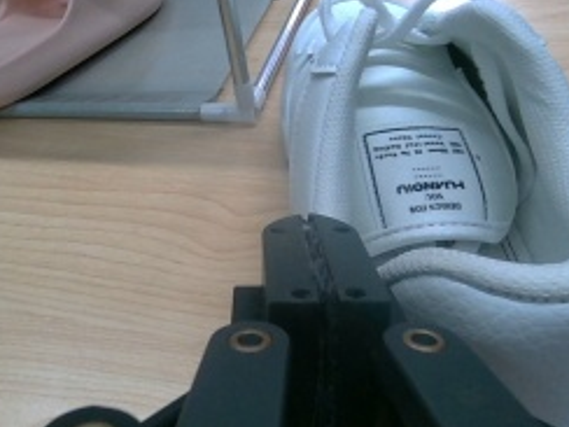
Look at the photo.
Kindly provide the distance between the heel collar @ (525, 276) and point (404, 334). Give it in centimeters.
Answer:
3.2
Give me the range from the camera to the heel collar @ (525, 276). Give it in centimeters.
Answer:
9.1
Can you tell how far point (243, 395) is from the camera? Give it in centimeters.
Answer:
6.0
Report the depth value at point (166, 176). Give it in centimeters.
Answer:
28.4
From this vantage point, how far off is point (178, 285)? Give it in centimeters.
Answer:
22.5
Estimate the camera's range to point (19, 36). Give it in centimeters.
Answer:
36.7
What's the distance from my viewpoint to point (232, 355)? Give it in centimeters.
Answer:
6.8
